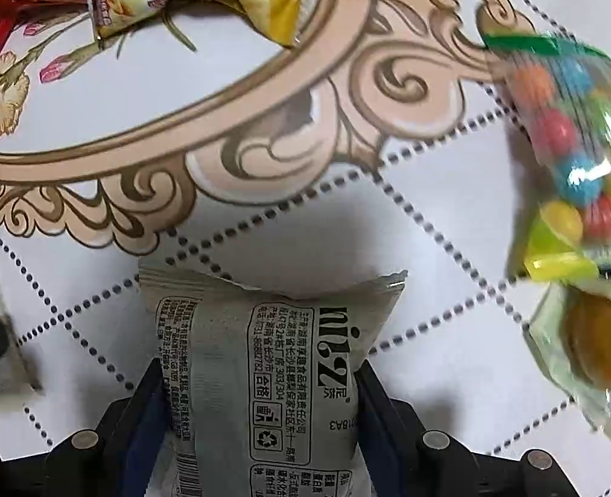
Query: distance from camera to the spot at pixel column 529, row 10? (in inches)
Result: 4.4in
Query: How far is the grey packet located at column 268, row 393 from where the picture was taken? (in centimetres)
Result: 9.0cm
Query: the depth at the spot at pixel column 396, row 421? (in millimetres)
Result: 78mm
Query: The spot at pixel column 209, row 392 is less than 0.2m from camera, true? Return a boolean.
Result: true
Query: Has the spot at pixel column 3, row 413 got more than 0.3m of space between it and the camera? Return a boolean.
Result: false
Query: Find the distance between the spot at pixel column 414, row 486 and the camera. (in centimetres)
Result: 6.0cm
